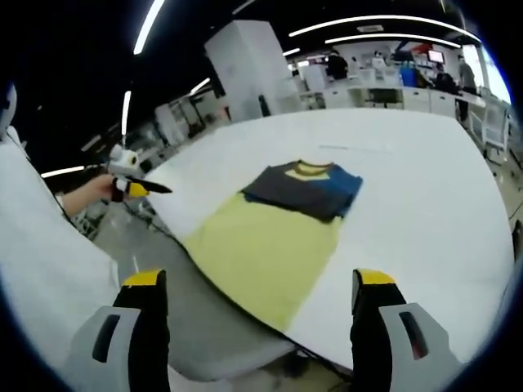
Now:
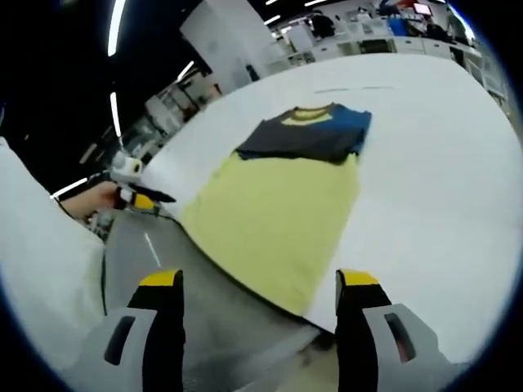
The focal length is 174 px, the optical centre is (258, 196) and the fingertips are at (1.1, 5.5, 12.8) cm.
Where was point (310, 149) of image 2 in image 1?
[305, 206]
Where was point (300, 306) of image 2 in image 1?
[281, 325]
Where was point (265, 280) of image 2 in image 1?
[256, 304]
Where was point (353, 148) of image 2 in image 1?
[340, 212]
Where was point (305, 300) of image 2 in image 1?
[285, 321]
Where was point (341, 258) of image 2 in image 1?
[314, 298]
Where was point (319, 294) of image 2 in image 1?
[295, 320]
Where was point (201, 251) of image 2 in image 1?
[201, 275]
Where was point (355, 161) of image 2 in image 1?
[339, 222]
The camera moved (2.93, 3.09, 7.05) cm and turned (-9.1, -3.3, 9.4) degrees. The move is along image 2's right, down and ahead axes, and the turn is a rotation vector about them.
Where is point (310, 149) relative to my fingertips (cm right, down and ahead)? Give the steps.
In image 1: (305, 206)
Lens distortion: too large to triangulate
Estimated depth ~ 30.2 cm
Right of the camera ~ 9.6 cm
Down from the camera ~ -8.6 cm
From the fingertips = (right, down, depth) - fingertips = (9.6, -8.6, 30.2) - (1.1, 5.5, 12.8) = (8.5, -14.1, 17.4) cm
Would the fingertips close on that exact spot? no
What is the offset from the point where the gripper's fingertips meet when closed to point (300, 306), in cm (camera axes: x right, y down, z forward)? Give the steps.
In image 1: (281, 325)
Lens distortion: too large to triangulate
Estimated depth ~ 15.8 cm
Right of the camera ~ 4.5 cm
Down from the camera ~ 12.0 cm
From the fingertips = (right, down, depth) - fingertips = (4.5, 12.0, 15.8) - (1.1, 5.5, 12.8) = (3.4, 6.5, 3.0) cm
Would the fingertips close on that exact spot? no
